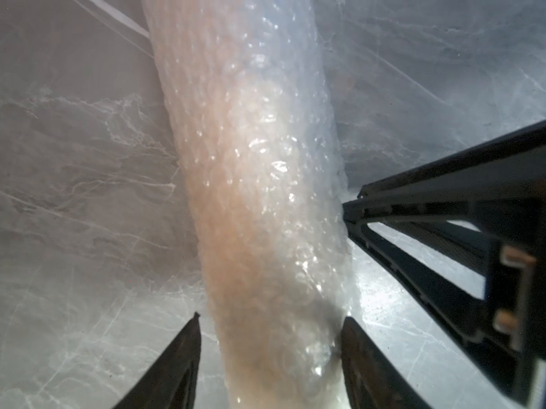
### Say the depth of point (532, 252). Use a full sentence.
The estimated depth of point (532, 252) from the camera is 60 millimeters.

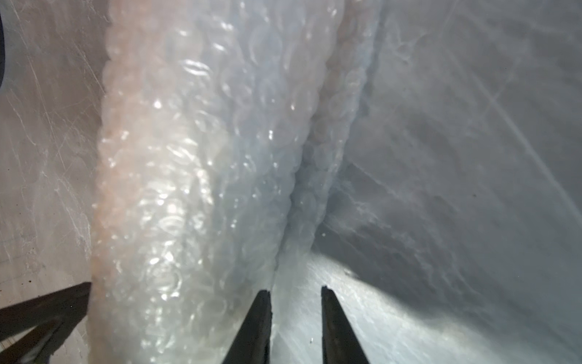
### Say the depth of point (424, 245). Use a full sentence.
The estimated depth of point (424, 245) from the camera is 95 millimeters.

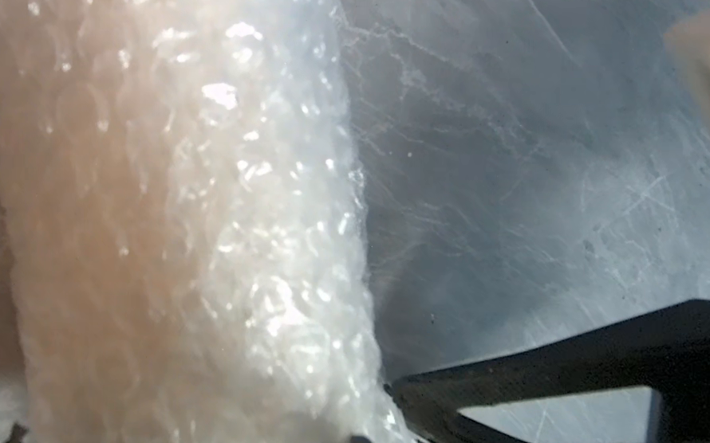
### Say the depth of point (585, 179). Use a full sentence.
The estimated depth of point (585, 179) from the camera is 239 millimeters.

